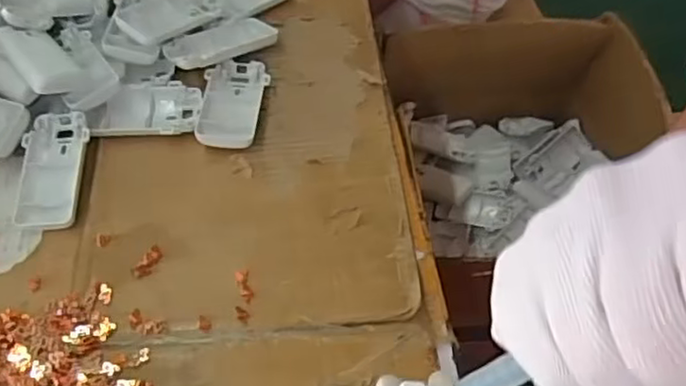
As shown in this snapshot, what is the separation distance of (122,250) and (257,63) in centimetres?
19.5

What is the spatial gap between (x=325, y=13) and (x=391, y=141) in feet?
0.51

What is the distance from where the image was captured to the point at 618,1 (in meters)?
1.60

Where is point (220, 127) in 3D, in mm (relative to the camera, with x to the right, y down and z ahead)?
(-95, -50, 497)

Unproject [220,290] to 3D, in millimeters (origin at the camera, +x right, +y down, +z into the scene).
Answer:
(-82, 66, 429)

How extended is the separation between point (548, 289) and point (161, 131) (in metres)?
0.36

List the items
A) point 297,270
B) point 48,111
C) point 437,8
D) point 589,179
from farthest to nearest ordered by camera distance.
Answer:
point 437,8
point 48,111
point 297,270
point 589,179

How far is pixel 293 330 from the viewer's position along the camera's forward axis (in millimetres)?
415

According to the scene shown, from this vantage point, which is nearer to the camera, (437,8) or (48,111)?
(48,111)

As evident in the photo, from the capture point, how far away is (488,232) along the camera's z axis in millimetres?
785

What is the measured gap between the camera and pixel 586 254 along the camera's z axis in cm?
19.6

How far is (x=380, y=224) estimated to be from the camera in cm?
46.1

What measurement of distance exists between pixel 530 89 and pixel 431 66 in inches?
5.76

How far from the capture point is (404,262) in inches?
17.50

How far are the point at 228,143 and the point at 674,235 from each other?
358mm

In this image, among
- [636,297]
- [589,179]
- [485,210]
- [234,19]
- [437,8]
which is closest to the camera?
[636,297]

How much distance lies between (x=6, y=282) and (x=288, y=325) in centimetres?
20.1

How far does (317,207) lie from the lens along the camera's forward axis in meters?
0.47

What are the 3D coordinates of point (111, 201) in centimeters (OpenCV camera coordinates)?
(-17.0, 0.6, 46.7)

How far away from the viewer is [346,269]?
1.453 feet

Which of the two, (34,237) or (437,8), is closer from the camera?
(34,237)

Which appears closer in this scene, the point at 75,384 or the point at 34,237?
the point at 75,384

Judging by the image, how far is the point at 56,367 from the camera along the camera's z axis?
39.4 centimetres
